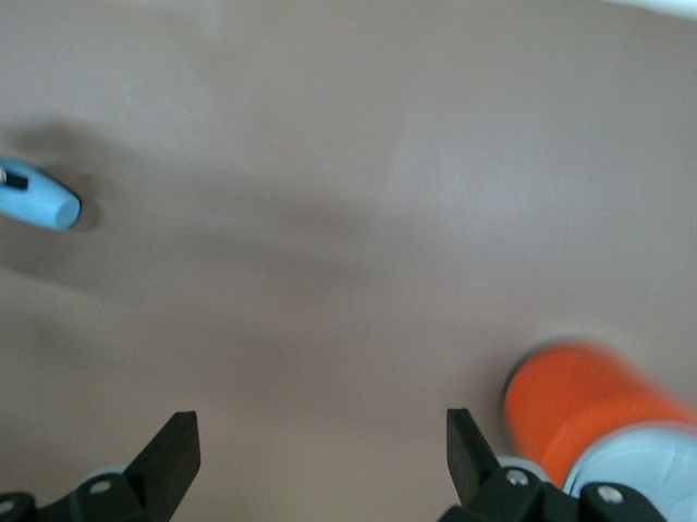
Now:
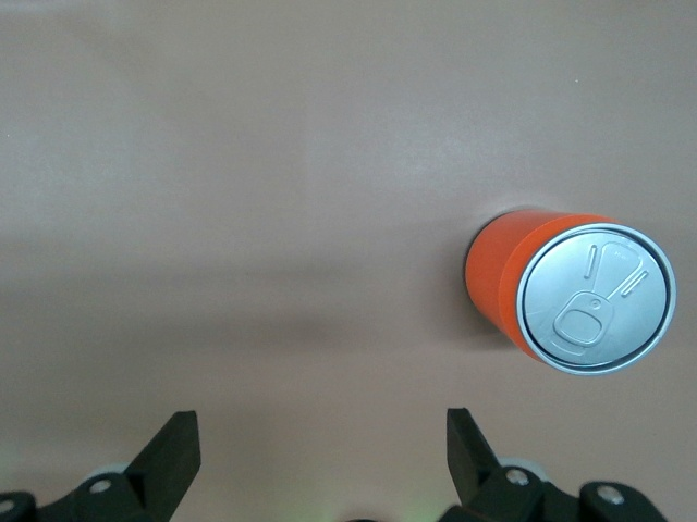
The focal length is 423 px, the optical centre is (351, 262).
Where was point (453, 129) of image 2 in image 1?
[540, 237]
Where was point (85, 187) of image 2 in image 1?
[141, 189]
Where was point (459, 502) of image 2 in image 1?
on the gripper
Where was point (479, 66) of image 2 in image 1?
[590, 178]
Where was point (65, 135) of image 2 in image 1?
[134, 131]
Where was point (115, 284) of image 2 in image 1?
[147, 293]
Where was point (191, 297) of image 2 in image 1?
[219, 327]
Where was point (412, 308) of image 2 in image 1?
[441, 403]
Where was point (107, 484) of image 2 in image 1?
on the gripper
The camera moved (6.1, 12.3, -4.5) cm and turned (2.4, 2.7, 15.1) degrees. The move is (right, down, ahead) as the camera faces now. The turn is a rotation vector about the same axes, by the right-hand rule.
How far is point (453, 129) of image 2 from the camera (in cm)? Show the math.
Match in image 1: (540, 237)
Lens distortion: small
With the camera's turn undone = (540, 237) rotated by (-2.4, -2.7, -15.1) degrees = (506, 210)
Disparity in y = 210 - 129 = 81 px
Pixels from centre = 210 - 262 = -52 px
Depth = (focal length * move down - pixels from centre * move ahead) / disparity = (423 * 12.3 - (-52) * (-4.5)) / 81 = (5202.9 - 234) / 81 = 4968.9 / 81 = 61.3 cm
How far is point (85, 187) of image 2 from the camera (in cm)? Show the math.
Match in image 1: (141, 189)
Lens distortion: small
With the camera's turn undone = (141, 189) rotated by (-2.4, -2.7, -15.1) degrees = (107, 266)
Disparity in y = 266 - 187 = 79 px
Pixels from centre = 266 - 262 = 4 px
Depth = (focal length * move down - pixels from centre * move ahead) / disparity = (423 * 12.3 - 4 * (-4.5)) / 79 = (5202.9 - (-18)) / 79 = 5220.9 / 79 = 66.1 cm
